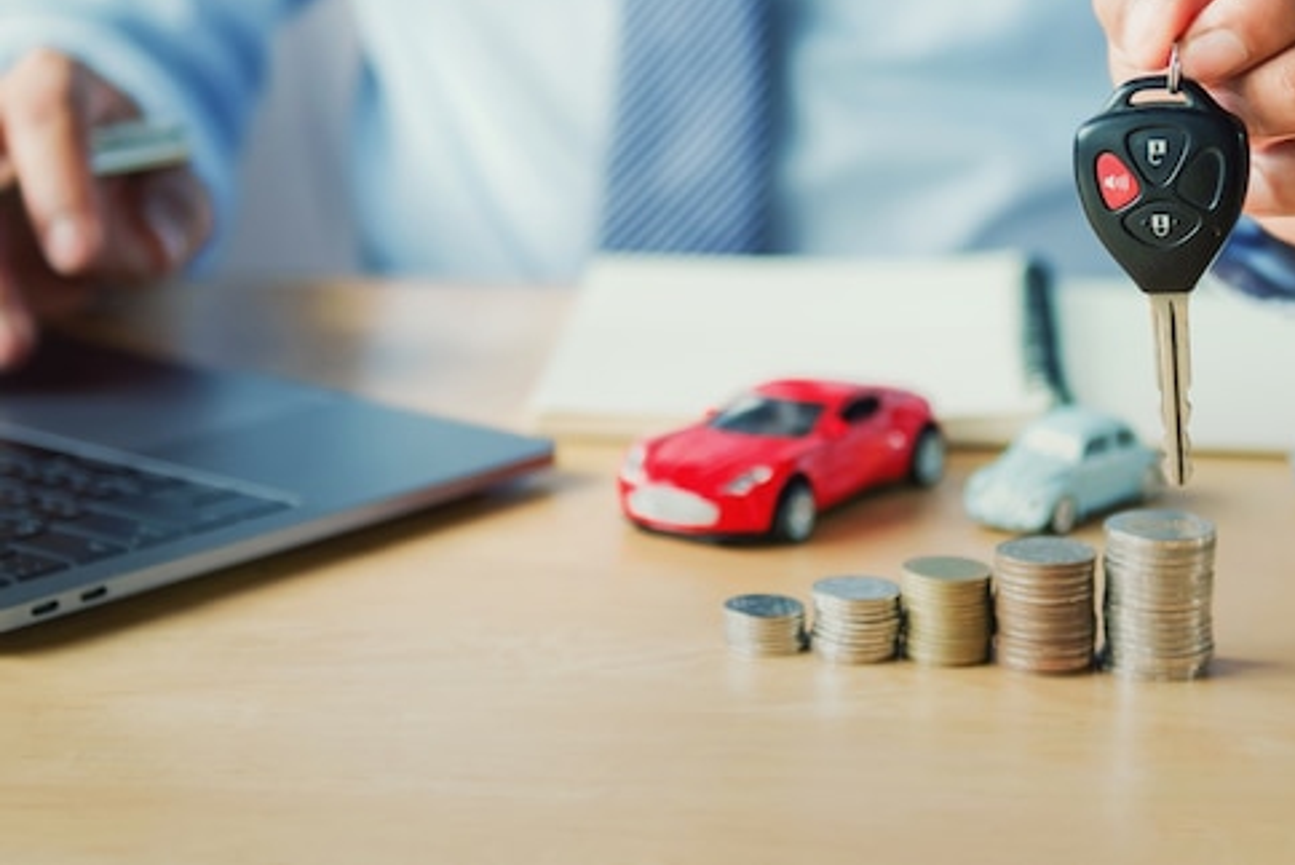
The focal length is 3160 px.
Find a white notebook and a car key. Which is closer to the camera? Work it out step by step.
White notebook: pixel (1012, 349), depth: about 81.4 cm
Car key: pixel (1162, 212), depth: about 58.0 cm
Comparison: 58.0 < 81.4
Closer: car key
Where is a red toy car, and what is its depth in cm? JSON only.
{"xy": [779, 459], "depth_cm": 68.2}
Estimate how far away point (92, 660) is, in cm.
61.4
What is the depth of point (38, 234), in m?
0.867
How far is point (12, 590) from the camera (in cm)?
62.1
